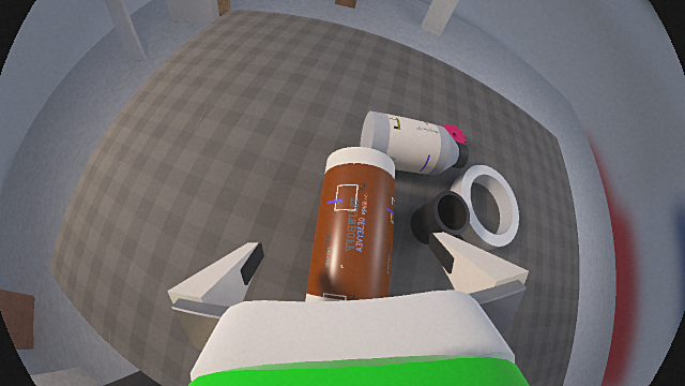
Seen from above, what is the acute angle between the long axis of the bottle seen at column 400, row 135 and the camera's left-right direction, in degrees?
2
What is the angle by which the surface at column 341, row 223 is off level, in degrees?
28
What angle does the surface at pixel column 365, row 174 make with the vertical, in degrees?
86
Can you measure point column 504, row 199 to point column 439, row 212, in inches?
4.4
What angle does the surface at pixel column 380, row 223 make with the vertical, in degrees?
66
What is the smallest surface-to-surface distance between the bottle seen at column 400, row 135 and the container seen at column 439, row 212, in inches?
1.1
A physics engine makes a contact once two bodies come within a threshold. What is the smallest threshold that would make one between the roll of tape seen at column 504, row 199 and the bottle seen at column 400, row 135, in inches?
0.3
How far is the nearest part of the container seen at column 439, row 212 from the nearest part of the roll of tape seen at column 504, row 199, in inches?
0.6
